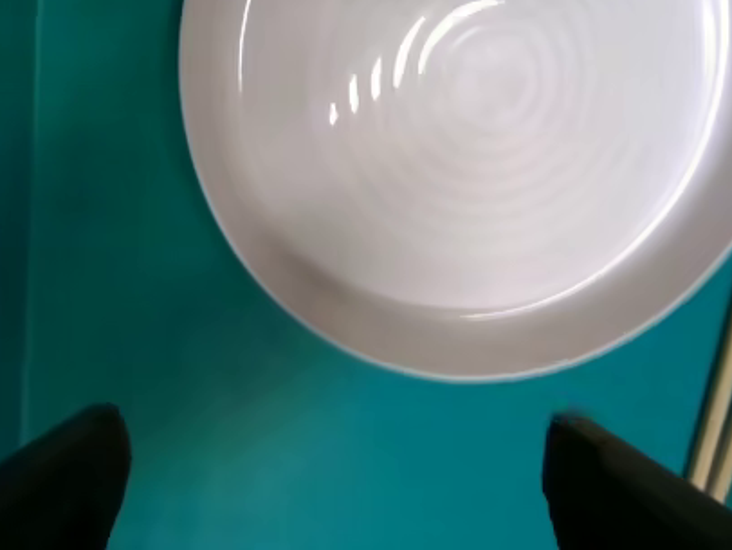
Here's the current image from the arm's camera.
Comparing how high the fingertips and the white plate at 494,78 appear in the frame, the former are lower.
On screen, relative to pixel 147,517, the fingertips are higher.
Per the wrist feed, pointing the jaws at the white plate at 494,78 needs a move up.
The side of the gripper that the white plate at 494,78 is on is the right.
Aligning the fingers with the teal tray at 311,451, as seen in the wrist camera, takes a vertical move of 9.3 centimeters down.
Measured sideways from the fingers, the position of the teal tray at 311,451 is 0.9 centimeters left.
